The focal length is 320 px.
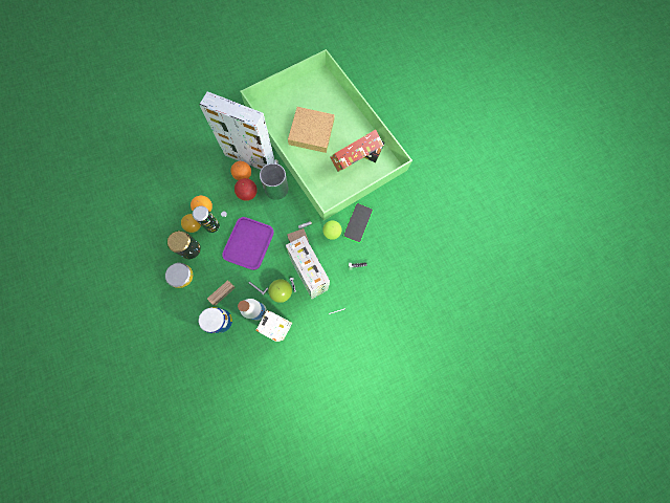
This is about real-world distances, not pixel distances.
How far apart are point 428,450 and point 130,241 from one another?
1246 millimetres

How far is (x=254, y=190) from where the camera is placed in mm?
1167

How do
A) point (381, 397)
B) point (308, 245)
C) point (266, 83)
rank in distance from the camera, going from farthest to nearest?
point (266, 83) > point (381, 397) > point (308, 245)

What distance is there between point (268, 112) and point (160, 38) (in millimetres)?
594

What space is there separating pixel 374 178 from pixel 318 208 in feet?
0.883

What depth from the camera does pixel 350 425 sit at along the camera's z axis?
103.8cm

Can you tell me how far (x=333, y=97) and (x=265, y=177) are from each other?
47.6 centimetres

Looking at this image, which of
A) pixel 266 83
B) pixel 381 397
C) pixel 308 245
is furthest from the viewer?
pixel 266 83

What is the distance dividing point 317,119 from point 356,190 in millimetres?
323

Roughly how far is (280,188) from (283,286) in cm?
35.1

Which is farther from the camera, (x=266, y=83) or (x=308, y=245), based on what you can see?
(x=266, y=83)

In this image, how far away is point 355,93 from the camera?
4.251 ft

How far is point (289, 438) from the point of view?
1.019m

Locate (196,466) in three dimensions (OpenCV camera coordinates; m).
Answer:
(-0.428, 0.664, 0.985)

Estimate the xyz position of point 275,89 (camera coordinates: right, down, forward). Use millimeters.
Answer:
(-248, -678, 1338)

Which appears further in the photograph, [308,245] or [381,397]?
[381,397]

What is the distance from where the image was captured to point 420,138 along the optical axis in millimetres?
1322

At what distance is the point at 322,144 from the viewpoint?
124.4 centimetres

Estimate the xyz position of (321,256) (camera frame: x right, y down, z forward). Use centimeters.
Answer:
(-4.8, 1.7, 117.4)

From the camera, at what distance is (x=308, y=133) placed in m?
1.252

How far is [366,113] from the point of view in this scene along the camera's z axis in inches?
51.28

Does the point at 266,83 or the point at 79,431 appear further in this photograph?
the point at 266,83

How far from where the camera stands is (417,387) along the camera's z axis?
107.9 cm
